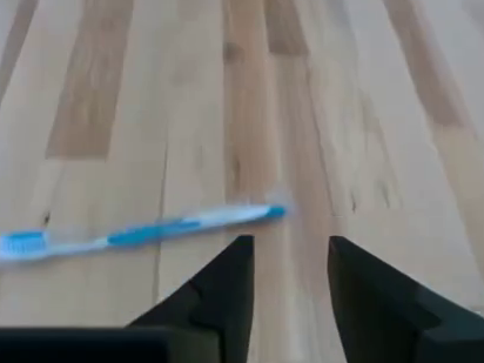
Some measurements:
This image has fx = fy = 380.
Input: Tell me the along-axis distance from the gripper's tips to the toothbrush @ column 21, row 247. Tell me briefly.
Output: 11.8 centimeters.
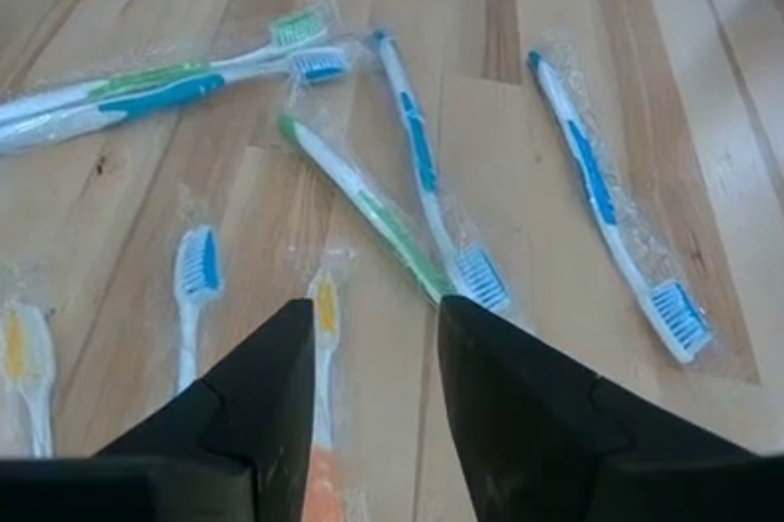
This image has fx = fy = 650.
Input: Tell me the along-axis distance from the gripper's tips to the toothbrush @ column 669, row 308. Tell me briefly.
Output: 12.4 centimeters.
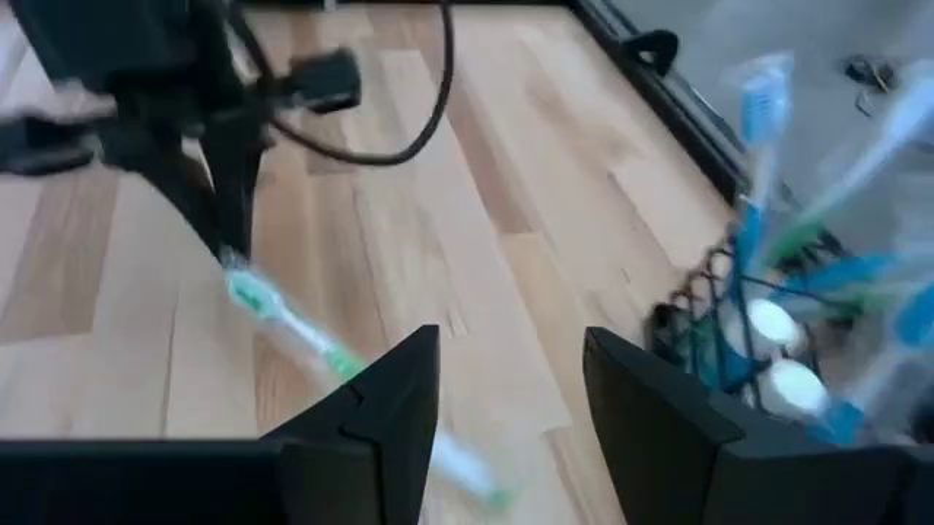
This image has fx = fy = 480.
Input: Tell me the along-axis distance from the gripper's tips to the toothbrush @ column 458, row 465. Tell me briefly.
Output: 10.6 centimeters.
